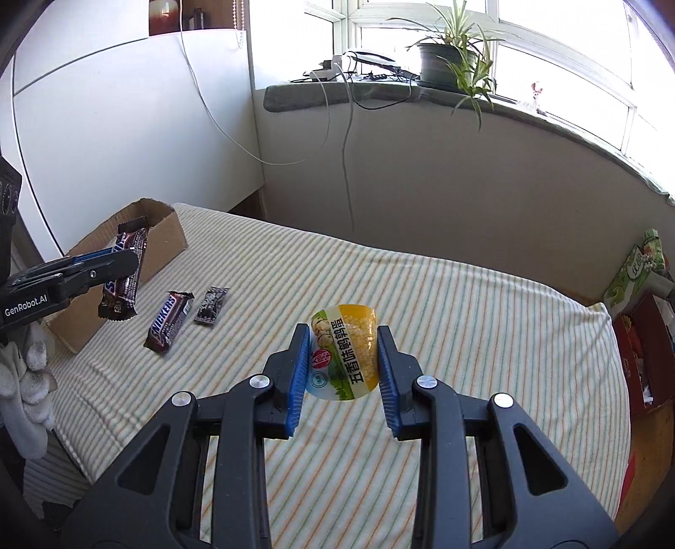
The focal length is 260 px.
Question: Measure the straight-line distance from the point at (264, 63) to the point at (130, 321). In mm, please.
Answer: Estimated: 742 millimeters.

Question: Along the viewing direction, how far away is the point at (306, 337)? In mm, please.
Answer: 108 millimeters or so.

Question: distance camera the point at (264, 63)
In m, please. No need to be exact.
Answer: 0.57 meters or so.

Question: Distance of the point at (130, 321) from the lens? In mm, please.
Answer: The depth is 239 millimeters.

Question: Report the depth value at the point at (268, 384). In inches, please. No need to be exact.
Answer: The depth is 3 inches.

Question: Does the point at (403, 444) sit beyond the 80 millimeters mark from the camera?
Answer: Yes.

